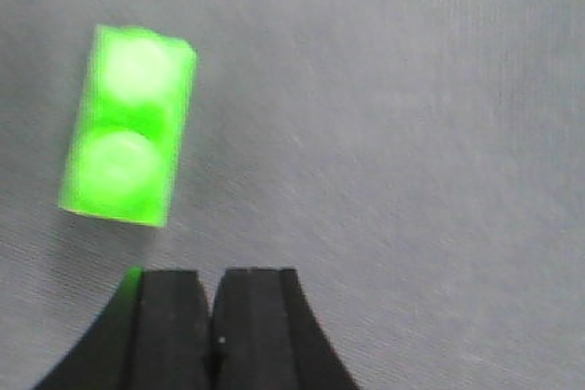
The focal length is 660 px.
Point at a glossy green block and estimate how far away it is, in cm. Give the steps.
Position in the image: (124, 154)
Opposite edges: (111, 217), (146, 29)
Size in pixels = √((146 - 111)² + (217 - 29)²) = 191 px
True size ≈ 6.2 cm
Depth = focal length × true size / size in pixels = 660 × 6.2 / 191 = 21.4 cm
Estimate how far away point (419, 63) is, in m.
0.27
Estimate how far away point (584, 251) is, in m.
0.26
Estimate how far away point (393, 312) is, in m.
0.26
